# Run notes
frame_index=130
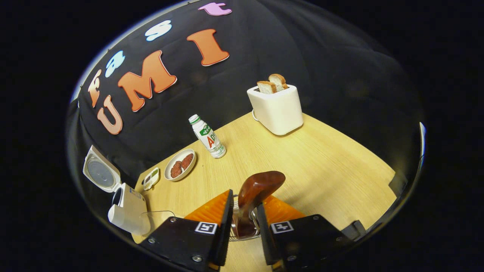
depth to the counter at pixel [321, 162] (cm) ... 25.0
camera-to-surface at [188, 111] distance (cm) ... 60.9
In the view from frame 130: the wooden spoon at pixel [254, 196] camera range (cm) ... 9.7
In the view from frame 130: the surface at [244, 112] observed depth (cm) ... 71.3
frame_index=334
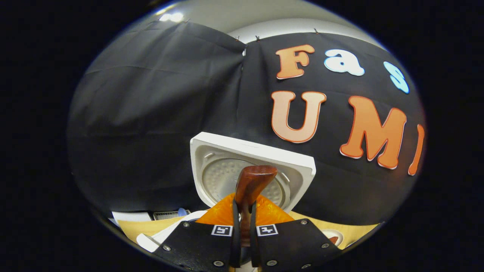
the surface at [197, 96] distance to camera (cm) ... 67.8
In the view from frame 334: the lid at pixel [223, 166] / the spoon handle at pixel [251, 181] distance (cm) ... 14.4
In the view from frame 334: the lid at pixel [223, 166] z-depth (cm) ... 22.2
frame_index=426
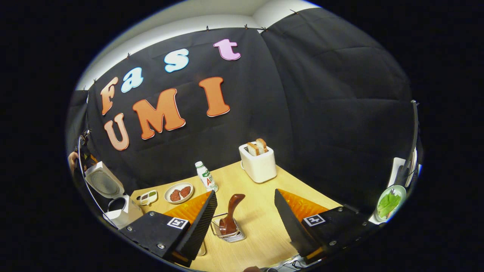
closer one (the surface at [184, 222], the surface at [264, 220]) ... surface at [184, 222]
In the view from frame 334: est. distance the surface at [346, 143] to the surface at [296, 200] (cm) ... 42.3
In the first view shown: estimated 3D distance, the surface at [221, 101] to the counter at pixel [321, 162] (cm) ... 58.4
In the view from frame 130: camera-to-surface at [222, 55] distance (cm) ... 49.3
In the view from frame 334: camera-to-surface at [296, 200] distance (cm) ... 16.7
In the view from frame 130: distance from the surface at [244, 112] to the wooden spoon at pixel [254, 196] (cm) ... 65.9
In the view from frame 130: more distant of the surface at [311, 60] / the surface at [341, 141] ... surface at [311, 60]
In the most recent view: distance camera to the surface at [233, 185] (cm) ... 57.0
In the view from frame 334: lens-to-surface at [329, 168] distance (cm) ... 43.1
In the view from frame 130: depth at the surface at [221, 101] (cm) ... 64.0
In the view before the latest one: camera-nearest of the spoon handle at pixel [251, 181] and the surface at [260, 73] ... spoon handle at pixel [251, 181]
